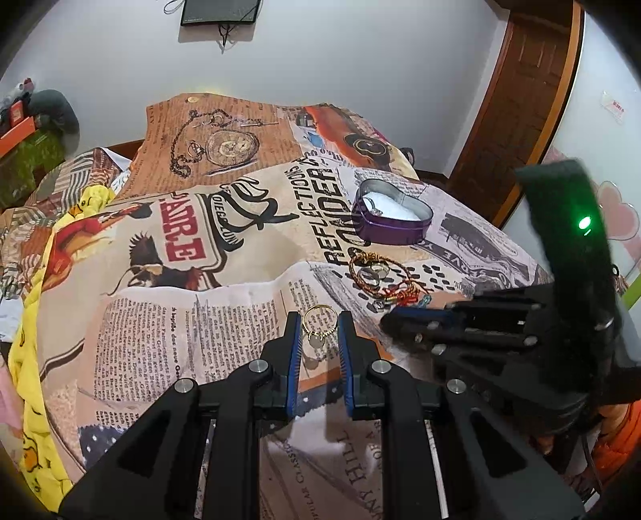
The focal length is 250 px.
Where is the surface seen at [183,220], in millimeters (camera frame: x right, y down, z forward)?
(-143, -39, 225)

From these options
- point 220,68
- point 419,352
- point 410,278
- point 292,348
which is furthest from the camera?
point 220,68

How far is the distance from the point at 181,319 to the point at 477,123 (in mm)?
2352

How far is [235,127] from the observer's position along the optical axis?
526mm

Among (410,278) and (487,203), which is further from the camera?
(487,203)

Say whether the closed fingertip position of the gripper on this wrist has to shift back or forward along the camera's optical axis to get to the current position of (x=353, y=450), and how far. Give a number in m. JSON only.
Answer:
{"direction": "back", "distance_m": 0.031}

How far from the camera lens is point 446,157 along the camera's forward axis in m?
1.947

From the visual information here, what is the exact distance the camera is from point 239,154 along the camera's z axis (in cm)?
49.6

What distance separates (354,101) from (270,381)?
1676 mm

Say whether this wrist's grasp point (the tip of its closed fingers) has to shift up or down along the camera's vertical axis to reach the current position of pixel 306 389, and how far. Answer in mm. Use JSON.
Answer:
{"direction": "down", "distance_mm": 39}

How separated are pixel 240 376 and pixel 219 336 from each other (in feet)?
0.292

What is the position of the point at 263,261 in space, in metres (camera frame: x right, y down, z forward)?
(-0.051, 0.003, 0.212)

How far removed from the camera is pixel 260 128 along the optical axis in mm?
543

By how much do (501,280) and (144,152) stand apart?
2.367 ft

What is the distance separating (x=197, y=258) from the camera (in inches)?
8.15

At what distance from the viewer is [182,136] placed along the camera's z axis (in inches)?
17.62

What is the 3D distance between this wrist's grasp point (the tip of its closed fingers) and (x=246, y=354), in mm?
58

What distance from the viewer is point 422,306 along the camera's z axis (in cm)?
18.8

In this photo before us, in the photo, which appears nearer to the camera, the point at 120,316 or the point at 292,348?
the point at 292,348

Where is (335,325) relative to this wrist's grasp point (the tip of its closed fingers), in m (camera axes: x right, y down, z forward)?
(0.010, 0.011, 0.030)

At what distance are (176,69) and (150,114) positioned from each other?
2.619ft

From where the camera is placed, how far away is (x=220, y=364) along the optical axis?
0.443ft

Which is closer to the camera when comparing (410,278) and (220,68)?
(410,278)

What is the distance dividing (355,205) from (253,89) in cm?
128.9

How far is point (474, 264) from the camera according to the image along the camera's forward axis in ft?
0.882

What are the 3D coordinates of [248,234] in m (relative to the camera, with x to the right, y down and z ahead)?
(-0.072, -0.023, 0.235)

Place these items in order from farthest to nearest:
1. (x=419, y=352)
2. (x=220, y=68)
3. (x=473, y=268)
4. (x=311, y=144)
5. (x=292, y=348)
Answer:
1. (x=220, y=68)
2. (x=311, y=144)
3. (x=473, y=268)
4. (x=419, y=352)
5. (x=292, y=348)
